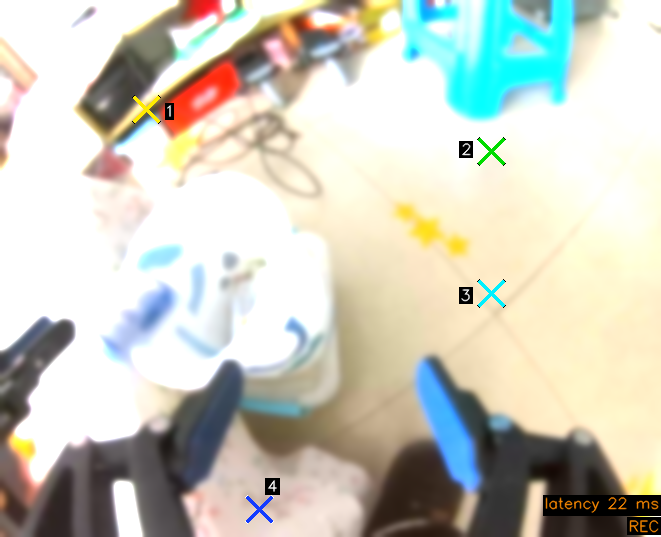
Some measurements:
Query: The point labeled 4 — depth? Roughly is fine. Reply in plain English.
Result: Approximately 7 inches.
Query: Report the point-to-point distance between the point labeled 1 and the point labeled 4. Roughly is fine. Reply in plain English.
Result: I get 35 inches.
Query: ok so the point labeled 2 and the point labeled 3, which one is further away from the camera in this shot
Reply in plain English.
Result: The point labeled 2 is the farther one.
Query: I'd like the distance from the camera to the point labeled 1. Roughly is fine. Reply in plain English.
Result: The camera is 22 inches from the point labeled 1.
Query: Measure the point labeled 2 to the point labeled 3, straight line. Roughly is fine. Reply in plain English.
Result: Estimated: 12 inches.
